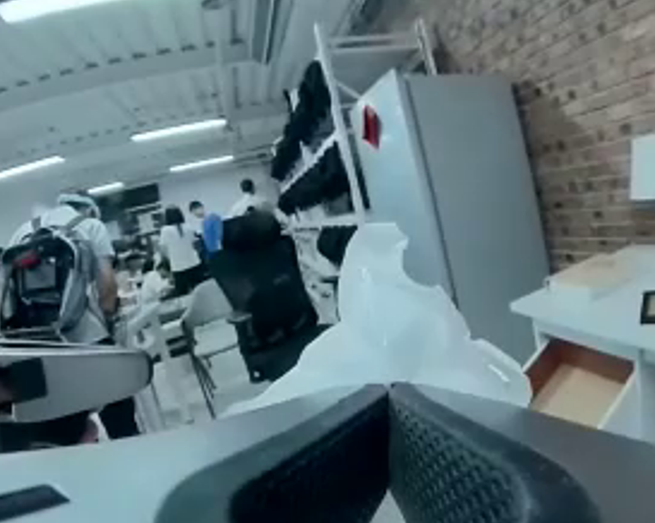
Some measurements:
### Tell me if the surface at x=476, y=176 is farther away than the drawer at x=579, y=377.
Yes

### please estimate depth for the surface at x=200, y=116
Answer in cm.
465.3 centimetres

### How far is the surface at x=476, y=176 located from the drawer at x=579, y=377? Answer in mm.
770 millimetres

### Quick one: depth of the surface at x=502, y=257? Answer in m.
1.284 metres

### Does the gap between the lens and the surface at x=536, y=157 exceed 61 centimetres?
Yes

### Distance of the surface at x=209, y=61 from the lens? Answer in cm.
307.3 centimetres

